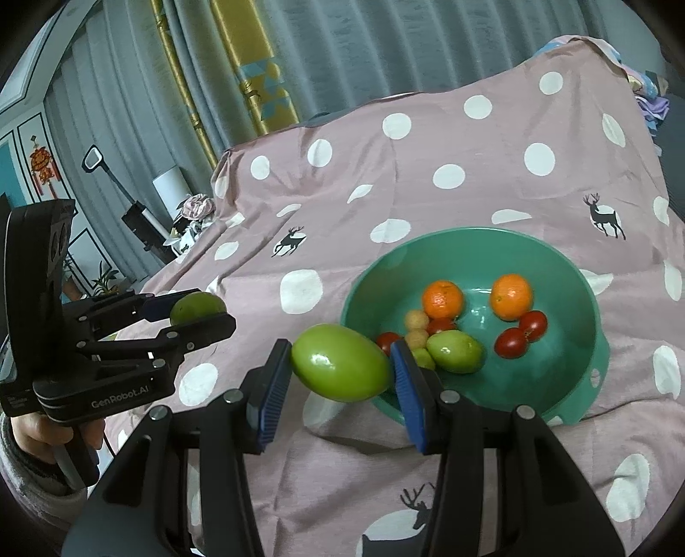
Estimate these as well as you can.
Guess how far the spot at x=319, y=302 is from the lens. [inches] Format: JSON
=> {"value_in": 13.5}
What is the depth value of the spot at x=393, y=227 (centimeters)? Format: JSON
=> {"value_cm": 42.8}
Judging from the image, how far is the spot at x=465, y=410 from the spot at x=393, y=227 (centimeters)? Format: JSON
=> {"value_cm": 38.8}
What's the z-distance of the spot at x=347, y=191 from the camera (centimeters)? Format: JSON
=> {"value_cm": 59.9}
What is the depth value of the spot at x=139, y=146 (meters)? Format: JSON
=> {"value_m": 1.073}
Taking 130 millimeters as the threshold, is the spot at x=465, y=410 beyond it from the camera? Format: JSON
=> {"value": false}
